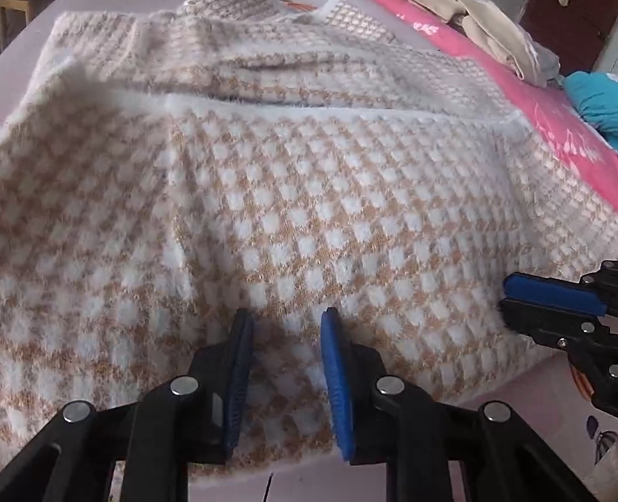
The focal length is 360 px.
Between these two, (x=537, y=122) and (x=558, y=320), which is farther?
(x=537, y=122)

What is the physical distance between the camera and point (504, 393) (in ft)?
0.490

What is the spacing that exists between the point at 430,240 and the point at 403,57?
26.8cm

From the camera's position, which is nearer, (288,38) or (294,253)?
(294,253)

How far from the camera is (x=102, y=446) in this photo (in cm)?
6.1

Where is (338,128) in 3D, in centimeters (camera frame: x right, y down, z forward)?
(1.6, -6.3, 17.8)

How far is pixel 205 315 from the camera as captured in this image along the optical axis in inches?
4.55

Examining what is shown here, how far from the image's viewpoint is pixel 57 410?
0.079 meters

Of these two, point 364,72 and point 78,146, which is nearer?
point 78,146

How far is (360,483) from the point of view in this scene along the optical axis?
0.361ft

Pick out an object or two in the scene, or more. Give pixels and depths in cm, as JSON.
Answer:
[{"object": "large tan-and-white checked garment", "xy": [283, 224], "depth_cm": 13.9}]

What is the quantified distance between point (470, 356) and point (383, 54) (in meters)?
0.301

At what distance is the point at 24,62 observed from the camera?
20.6 cm

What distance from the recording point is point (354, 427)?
0.073m

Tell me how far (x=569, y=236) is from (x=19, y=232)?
1.041 ft

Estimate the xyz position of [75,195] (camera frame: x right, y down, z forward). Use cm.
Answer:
(-9.4, -2.2, 12.0)

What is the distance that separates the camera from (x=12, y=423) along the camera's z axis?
0.070 m

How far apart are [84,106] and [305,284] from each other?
0.138 meters
